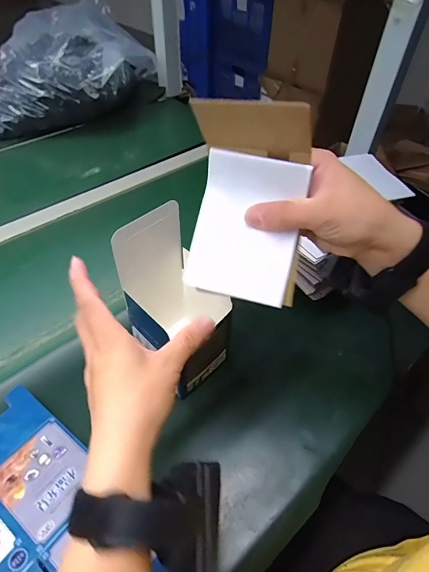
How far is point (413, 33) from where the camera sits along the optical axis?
50.0 cm

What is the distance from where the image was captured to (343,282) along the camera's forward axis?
0.32 meters

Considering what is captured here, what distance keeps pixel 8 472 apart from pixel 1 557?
6.6cm

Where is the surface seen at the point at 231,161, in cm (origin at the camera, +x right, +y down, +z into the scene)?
(1.2, -8.8, 25.2)

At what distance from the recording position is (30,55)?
2.398 ft

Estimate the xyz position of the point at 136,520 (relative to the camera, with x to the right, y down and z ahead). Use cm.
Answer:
(-4.2, 12.6, 19.1)

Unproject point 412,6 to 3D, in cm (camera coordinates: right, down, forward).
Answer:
(25.5, -35.9, 45.6)

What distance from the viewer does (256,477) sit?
345 mm

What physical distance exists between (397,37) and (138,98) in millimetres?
652

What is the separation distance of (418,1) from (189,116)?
0.58 m

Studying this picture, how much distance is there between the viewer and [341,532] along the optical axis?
0.45 m

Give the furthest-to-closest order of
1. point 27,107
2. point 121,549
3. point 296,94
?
point 296,94, point 27,107, point 121,549

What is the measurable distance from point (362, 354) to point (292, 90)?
154.0cm

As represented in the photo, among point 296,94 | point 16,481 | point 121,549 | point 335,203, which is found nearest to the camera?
point 121,549

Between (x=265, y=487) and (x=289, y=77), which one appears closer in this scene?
(x=265, y=487)

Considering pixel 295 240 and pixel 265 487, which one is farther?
pixel 265 487

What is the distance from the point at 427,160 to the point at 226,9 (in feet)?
4.49

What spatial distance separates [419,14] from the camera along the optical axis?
0.47 m

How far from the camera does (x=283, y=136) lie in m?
0.23

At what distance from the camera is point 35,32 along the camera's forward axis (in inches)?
30.53

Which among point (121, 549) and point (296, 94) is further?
point (296, 94)

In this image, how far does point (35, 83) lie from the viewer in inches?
28.33

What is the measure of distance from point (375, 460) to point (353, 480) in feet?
0.27
